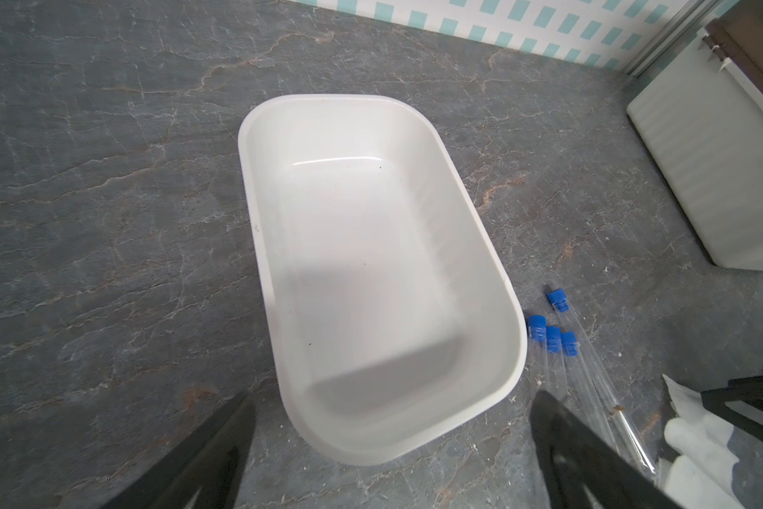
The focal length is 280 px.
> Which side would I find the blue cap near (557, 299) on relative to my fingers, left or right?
right
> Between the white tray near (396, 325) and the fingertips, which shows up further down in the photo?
the fingertips
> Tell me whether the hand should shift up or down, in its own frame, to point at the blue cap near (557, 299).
down
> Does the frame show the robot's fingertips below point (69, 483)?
no
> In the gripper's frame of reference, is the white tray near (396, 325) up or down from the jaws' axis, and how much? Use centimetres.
down by 7.2
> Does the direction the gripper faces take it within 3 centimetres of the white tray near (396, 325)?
no
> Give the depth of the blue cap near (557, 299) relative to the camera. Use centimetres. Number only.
28.7
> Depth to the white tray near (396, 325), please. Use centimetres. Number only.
23.5
